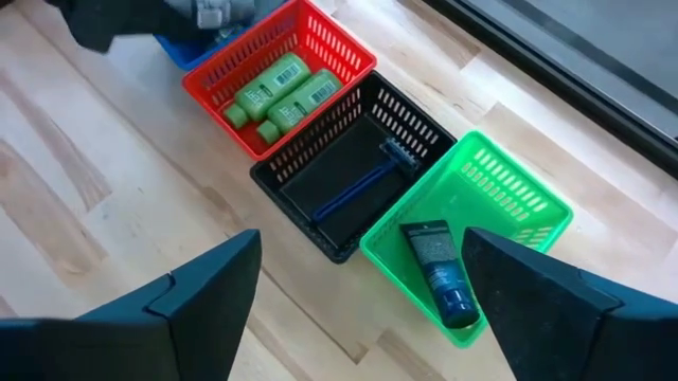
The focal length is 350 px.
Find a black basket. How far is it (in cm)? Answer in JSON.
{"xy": [328, 158], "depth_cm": 35.3}
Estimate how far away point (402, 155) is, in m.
0.344
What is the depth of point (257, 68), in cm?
36.9
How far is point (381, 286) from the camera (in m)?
0.318
